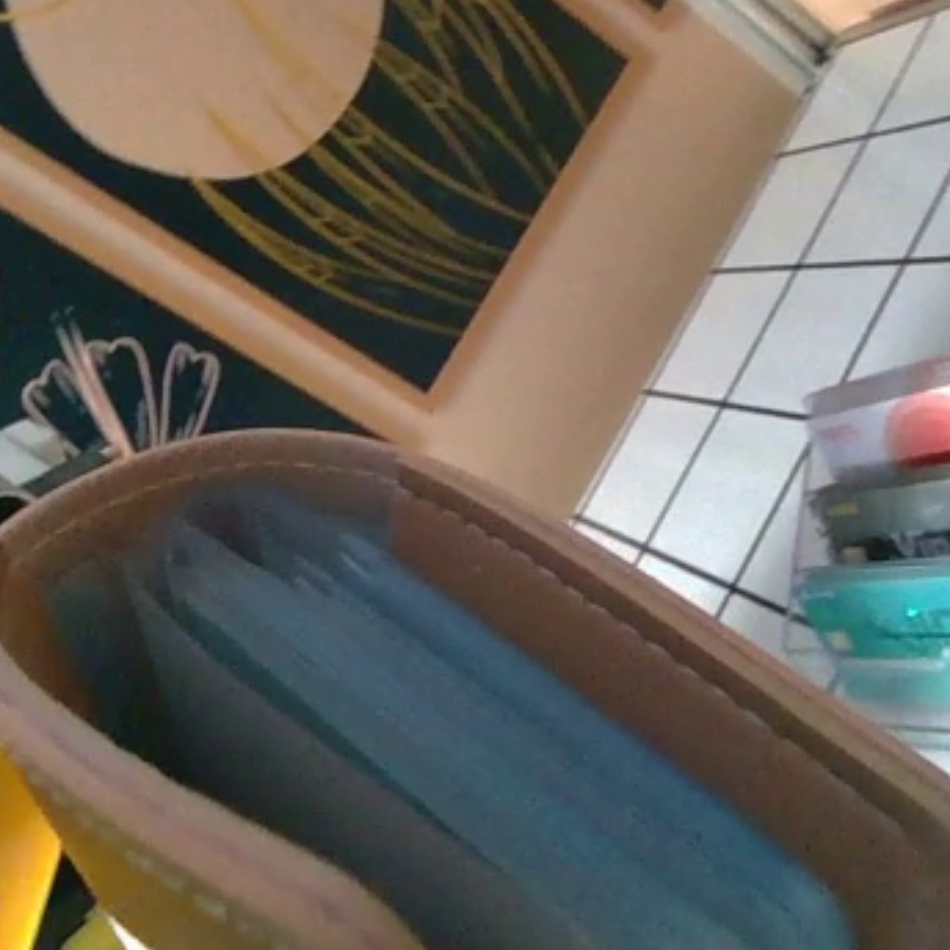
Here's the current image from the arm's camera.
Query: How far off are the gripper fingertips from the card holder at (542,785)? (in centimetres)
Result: 2.1
